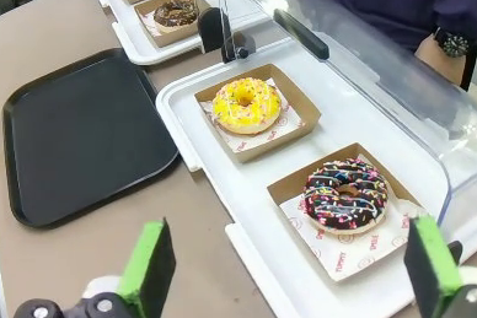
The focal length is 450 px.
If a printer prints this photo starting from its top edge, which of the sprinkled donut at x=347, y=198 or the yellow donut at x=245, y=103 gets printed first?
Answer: the yellow donut
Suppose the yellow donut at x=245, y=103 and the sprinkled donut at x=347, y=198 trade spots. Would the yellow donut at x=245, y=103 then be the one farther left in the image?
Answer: no
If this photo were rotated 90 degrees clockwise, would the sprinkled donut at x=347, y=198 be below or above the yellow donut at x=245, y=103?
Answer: below
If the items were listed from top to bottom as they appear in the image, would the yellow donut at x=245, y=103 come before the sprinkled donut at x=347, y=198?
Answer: yes
